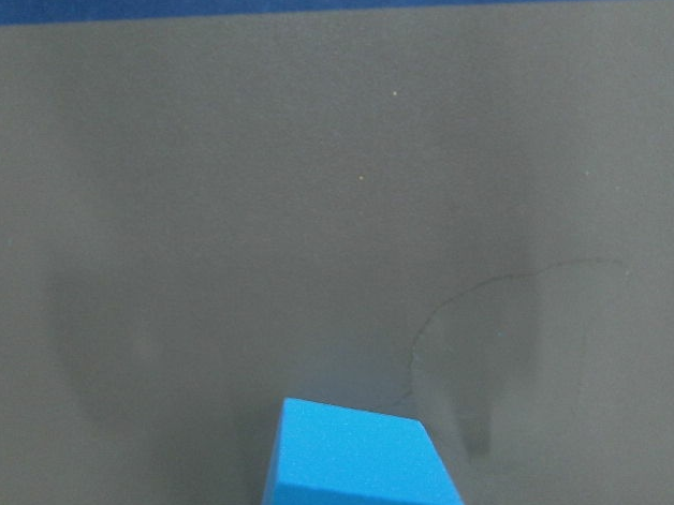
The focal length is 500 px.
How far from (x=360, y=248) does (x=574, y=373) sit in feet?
0.295

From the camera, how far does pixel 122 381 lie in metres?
0.165

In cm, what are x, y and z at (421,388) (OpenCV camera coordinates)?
(2.9, 4.8, 17.3)

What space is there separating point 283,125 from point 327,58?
25mm

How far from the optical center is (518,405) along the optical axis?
17.6cm

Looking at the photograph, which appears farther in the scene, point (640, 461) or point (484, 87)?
point (640, 461)

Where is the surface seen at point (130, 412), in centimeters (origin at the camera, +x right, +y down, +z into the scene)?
(-6.9, 5.3, 16.6)

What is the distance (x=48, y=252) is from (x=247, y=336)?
6.8cm

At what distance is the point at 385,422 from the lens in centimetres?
15.8

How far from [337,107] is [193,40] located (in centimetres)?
4.9

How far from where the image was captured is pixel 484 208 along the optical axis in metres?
0.167

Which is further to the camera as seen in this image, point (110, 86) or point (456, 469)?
point (456, 469)

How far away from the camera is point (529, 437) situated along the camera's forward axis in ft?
0.585

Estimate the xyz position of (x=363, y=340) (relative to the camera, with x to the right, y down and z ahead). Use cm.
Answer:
(0.9, 3.0, 16.9)

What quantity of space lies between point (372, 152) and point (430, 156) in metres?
0.019

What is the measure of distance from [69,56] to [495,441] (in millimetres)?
190

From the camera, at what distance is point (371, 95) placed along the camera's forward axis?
0.522 ft

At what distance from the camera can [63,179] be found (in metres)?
0.155

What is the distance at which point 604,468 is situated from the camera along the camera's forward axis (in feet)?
0.598

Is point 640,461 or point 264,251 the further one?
point 640,461

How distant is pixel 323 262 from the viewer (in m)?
0.165
